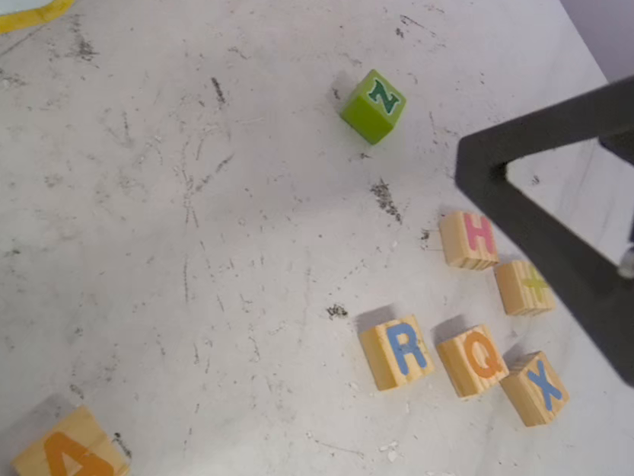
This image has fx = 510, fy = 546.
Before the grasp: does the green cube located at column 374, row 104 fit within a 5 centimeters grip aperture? yes
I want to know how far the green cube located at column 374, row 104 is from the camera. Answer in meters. 0.310 meters or so.
